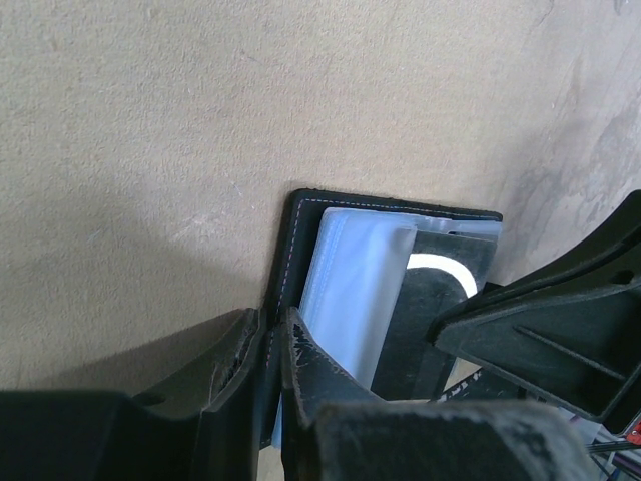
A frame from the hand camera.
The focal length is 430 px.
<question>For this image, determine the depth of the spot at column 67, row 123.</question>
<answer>Around 95 mm</answer>
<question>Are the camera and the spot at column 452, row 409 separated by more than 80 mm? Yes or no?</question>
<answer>No</answer>
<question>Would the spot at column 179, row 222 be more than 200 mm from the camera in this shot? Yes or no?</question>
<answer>No</answer>
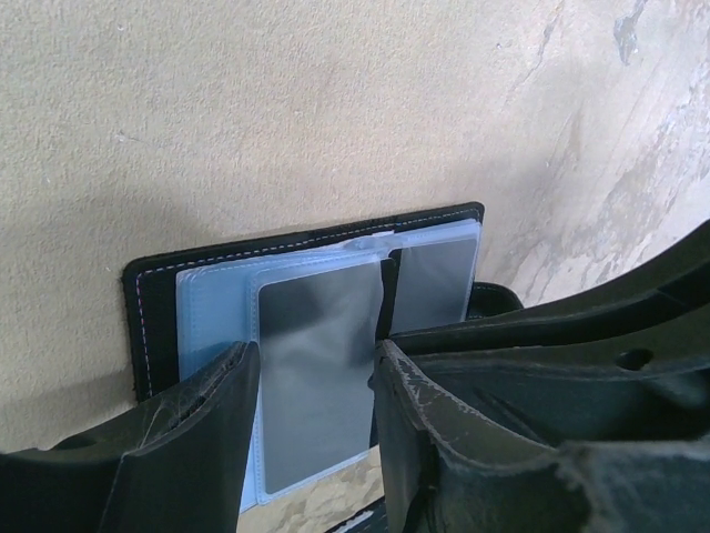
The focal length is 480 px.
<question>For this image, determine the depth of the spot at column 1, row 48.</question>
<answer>Around 93 mm</answer>
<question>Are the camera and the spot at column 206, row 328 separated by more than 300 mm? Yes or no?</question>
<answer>No</answer>
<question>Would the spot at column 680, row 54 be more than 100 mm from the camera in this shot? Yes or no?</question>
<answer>Yes</answer>
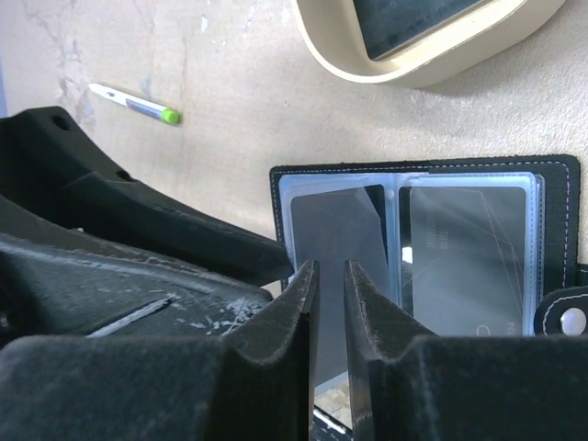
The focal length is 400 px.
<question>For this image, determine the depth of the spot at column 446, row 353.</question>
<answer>Around 32 mm</answer>
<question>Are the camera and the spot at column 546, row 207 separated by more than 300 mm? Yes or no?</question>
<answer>No</answer>
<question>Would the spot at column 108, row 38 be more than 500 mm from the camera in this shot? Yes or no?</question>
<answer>No</answer>
